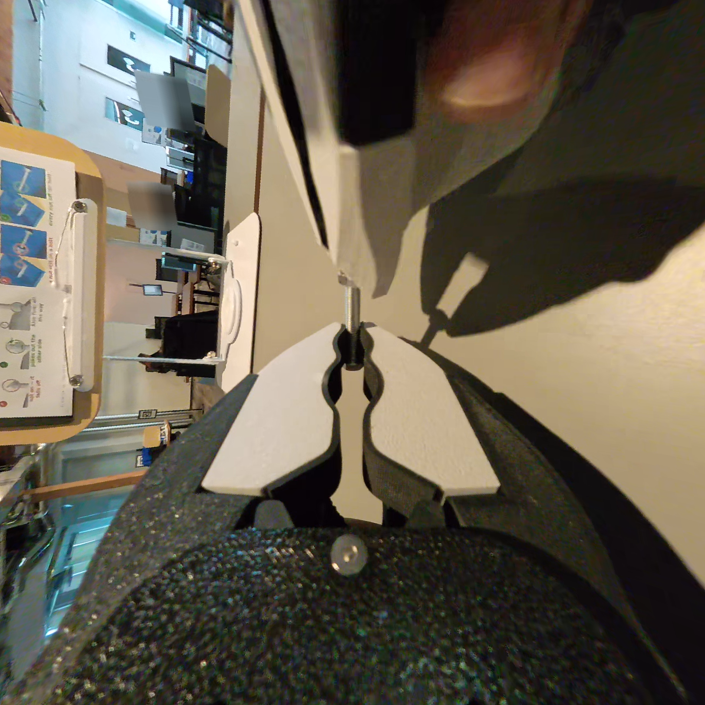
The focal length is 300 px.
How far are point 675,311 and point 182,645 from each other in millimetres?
120

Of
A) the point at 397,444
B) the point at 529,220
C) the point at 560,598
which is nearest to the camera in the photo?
the point at 560,598

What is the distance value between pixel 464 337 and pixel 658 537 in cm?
7.7

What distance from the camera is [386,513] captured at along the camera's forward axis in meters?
0.15

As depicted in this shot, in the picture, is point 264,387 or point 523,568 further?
point 264,387

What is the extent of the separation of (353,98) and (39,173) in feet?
1.48

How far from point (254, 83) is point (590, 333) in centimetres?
47.2

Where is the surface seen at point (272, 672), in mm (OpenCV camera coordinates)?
(-10, 41, 39)

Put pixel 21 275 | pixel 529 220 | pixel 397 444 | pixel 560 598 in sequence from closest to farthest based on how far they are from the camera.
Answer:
1. pixel 560 598
2. pixel 397 444
3. pixel 529 220
4. pixel 21 275

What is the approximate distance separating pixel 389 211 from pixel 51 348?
17.19 inches

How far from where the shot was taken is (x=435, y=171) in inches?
2.69

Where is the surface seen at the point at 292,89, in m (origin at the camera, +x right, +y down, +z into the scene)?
(-0.015, -0.067, 0.076)

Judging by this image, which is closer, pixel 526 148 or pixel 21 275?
pixel 526 148

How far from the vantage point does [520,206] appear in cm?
10.5

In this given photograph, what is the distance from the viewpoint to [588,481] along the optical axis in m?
0.09

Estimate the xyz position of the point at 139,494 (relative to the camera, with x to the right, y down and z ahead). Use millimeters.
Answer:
(-44, 30, 62)

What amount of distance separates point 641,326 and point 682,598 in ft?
0.22

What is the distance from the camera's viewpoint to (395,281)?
0.512 feet

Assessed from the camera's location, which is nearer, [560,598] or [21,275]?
[560,598]

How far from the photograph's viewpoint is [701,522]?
0.07 m

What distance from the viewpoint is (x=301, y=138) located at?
0.08 metres

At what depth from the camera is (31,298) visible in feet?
1.06

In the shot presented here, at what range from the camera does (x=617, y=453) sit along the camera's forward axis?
0.08 meters
